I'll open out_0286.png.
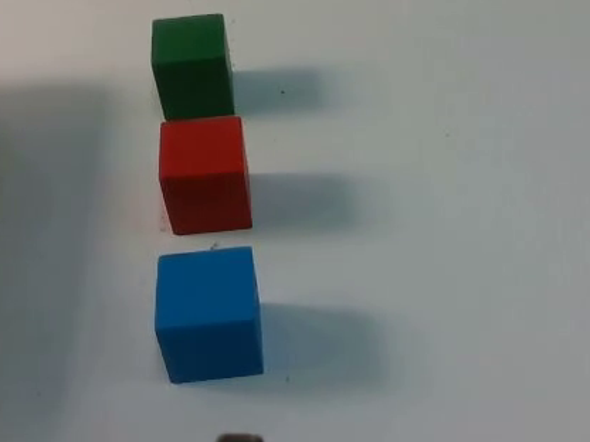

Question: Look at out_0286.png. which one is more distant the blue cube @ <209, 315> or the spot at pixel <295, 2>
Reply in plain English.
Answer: The spot at pixel <295, 2> lies farther out.

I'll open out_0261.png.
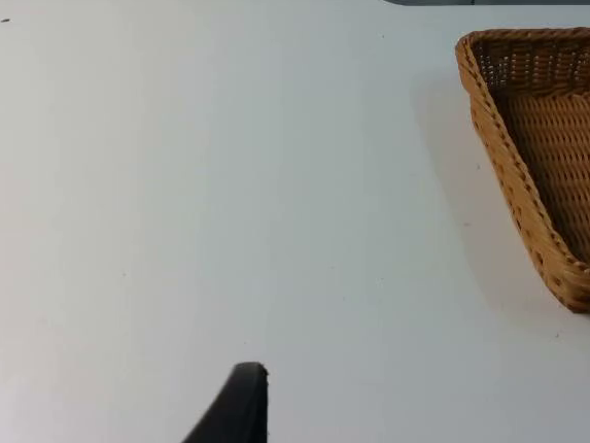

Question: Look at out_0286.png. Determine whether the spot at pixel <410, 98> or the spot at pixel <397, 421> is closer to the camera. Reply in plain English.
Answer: It's the spot at pixel <397, 421>.

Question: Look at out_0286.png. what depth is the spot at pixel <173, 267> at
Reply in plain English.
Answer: It's roughly 43 centimetres from the lens.

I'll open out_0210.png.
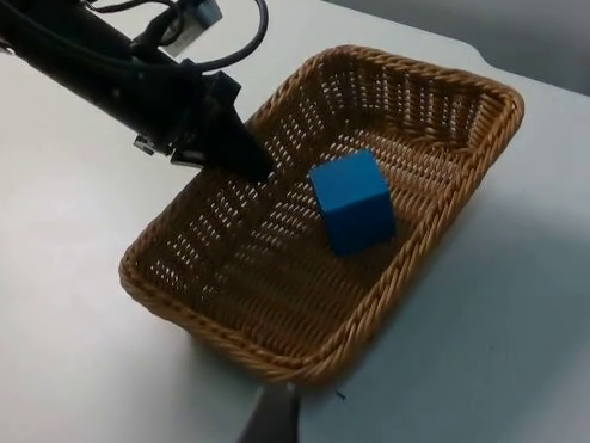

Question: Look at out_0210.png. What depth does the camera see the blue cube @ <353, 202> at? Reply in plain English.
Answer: It's 54 centimetres away.

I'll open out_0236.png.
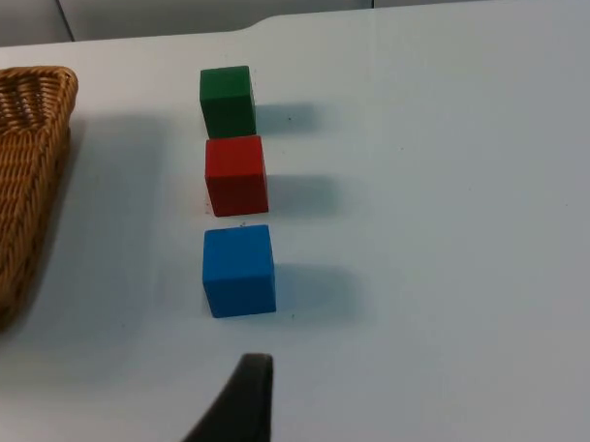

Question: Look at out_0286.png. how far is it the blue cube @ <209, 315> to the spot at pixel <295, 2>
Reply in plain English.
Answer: About 33 centimetres apart.

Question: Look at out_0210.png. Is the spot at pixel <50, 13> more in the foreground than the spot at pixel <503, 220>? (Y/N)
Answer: Y.

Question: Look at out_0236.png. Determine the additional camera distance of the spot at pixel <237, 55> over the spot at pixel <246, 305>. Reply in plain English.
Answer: The gap is 22 centimetres.

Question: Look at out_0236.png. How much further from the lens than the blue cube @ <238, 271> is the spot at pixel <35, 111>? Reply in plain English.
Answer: It's 18 centimetres farther away.

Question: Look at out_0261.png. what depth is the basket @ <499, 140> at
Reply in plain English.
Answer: The camera is 51 centimetres from the basket @ <499, 140>.

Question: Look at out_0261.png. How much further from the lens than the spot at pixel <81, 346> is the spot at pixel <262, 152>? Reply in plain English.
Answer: About 14 centimetres further away.

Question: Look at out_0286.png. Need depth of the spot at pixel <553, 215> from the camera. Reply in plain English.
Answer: Approximately 51 centimetres.

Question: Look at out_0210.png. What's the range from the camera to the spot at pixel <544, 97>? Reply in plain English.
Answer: 72 centimetres, roughly.

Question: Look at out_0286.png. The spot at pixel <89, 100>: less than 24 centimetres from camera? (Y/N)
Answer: N.

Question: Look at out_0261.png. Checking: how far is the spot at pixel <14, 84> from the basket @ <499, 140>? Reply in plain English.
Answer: Roughly 46 centimetres.

